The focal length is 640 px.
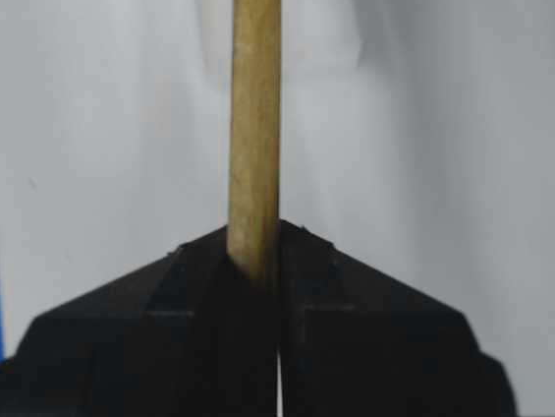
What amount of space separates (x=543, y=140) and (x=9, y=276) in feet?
0.70

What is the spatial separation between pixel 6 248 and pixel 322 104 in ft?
0.46

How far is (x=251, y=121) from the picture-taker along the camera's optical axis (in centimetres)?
13.2

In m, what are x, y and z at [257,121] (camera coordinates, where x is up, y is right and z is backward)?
(0.018, -0.004, -0.132)

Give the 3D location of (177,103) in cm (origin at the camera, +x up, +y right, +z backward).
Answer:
(4.1, -3.9, -24.9)

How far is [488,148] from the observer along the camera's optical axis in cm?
23.8

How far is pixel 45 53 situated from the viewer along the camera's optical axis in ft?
0.82

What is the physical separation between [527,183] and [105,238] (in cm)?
16.4

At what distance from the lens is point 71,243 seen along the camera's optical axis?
0.838 ft

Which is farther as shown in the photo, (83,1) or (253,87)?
(83,1)

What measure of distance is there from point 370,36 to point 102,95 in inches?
4.25

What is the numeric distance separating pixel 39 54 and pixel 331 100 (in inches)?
4.60

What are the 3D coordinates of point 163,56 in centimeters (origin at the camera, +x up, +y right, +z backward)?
(5.9, -4.5, -24.9)

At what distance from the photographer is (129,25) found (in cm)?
25.0

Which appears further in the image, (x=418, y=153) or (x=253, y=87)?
(x=418, y=153)

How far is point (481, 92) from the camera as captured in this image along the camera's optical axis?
9.37 inches

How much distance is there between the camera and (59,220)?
256 mm

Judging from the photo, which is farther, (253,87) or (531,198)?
(531,198)

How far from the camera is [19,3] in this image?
0.812ft

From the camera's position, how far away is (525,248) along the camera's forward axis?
0.24m

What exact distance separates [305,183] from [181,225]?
0.171ft
